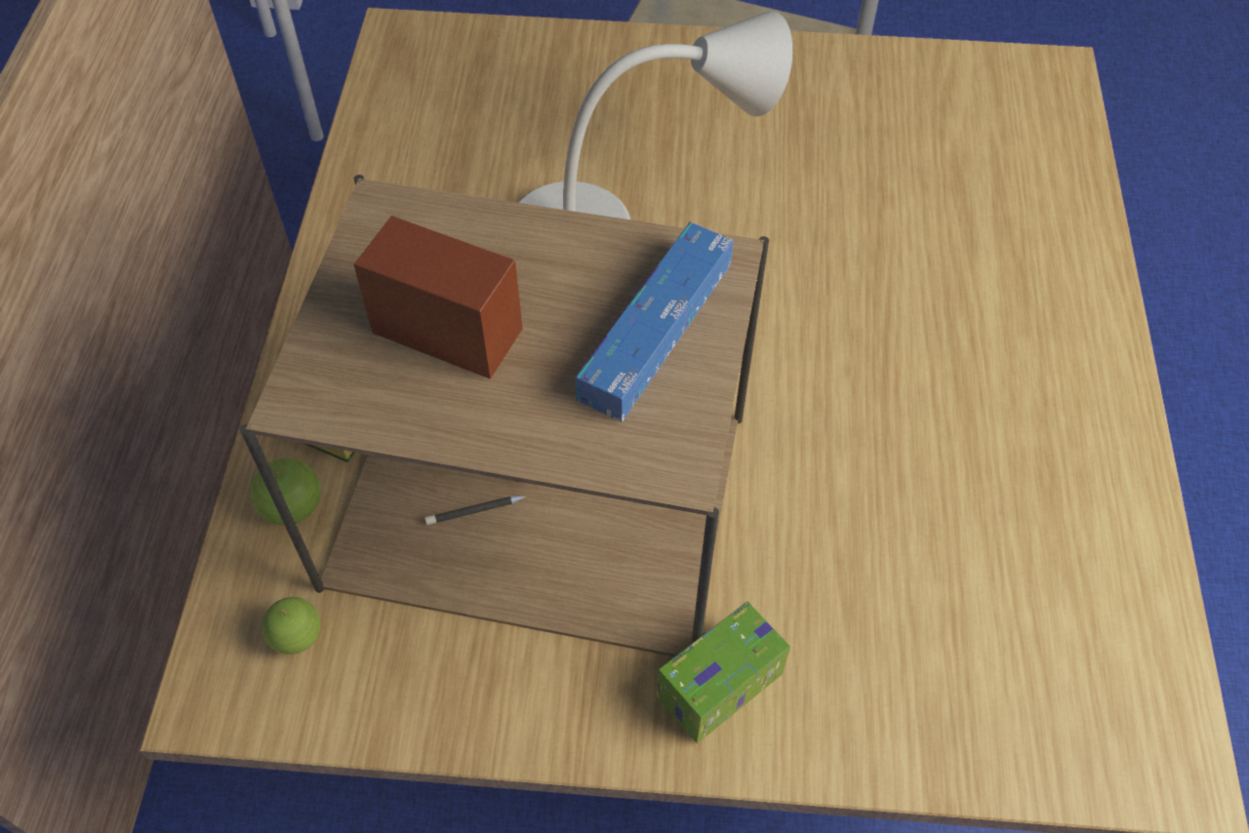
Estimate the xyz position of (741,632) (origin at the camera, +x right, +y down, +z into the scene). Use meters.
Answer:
(0.118, 0.219, 1.239)

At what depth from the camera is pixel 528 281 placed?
1.178 meters

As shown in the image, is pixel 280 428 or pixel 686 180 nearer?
pixel 280 428

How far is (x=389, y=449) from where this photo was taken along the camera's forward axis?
3.514 ft

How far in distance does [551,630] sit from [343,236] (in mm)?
465

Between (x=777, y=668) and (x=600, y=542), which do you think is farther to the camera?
(x=600, y=542)

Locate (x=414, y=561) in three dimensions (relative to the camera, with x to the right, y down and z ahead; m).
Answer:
(-0.233, 0.161, 1.360)

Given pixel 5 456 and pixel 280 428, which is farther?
pixel 5 456

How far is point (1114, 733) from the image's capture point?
126.0 centimetres

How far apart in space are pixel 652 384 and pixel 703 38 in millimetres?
537

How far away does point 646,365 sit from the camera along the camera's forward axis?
107.9cm

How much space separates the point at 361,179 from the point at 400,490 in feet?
1.191

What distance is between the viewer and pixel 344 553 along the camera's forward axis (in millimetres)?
1365

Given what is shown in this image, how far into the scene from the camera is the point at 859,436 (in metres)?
1.462

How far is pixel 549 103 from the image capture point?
5.845 feet

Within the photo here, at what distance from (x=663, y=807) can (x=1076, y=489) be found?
0.831 m

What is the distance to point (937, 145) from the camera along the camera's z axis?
1.736 m

